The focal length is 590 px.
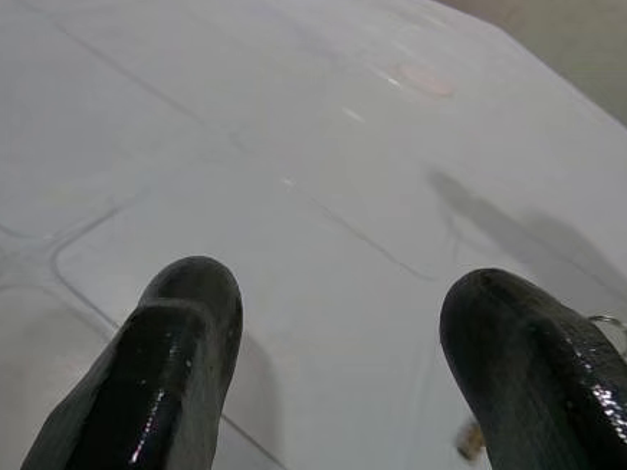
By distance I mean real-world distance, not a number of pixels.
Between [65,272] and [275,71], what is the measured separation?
23.1 cm

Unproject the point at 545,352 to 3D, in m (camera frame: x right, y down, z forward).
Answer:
(0.029, 0.015, 0.072)

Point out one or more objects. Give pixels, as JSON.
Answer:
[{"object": "keys", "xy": [469, 440]}]

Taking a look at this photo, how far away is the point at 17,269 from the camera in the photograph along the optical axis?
0.477 feet

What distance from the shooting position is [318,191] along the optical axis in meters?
0.248

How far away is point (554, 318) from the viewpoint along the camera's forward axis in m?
0.078

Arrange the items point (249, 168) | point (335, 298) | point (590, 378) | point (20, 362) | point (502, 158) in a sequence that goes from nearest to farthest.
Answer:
point (590, 378) < point (20, 362) < point (335, 298) < point (249, 168) < point (502, 158)

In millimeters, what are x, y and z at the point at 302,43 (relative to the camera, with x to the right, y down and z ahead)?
(-8, -139, 423)

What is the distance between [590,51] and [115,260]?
96.7 cm

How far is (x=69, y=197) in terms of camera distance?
0.579 feet

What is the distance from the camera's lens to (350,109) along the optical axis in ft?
1.144

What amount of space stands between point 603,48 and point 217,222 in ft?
3.025

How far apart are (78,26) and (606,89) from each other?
34.10 inches

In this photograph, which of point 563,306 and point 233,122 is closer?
point 563,306

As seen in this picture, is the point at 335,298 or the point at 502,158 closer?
the point at 335,298

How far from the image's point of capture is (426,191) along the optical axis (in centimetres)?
29.6

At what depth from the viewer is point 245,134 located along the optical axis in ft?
0.862

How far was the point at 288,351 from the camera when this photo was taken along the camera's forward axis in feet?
0.534
